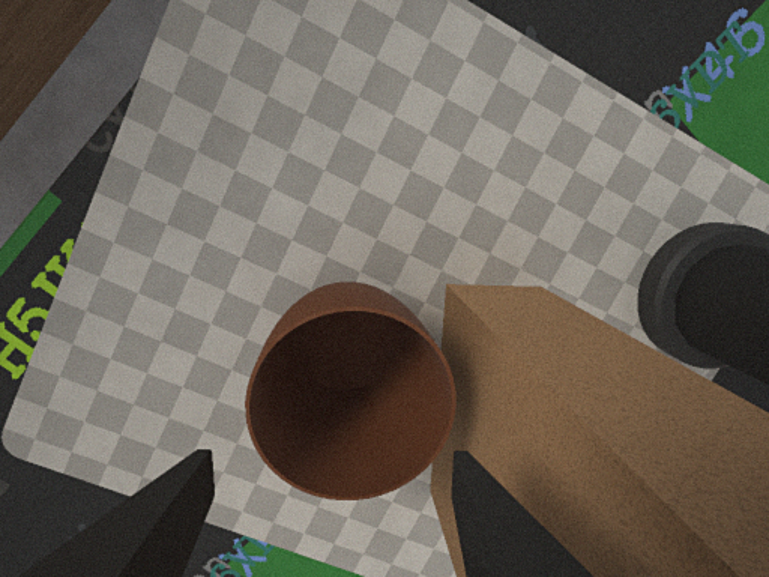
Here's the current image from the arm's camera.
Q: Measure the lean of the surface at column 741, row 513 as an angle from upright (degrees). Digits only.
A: 0
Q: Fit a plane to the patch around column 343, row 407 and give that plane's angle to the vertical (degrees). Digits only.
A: 12
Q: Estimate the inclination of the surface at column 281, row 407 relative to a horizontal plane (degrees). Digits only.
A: 84
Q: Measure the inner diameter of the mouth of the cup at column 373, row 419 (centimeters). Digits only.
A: 8.5
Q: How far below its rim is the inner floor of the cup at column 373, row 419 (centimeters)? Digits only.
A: 9.0
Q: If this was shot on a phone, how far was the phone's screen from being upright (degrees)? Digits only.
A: 76
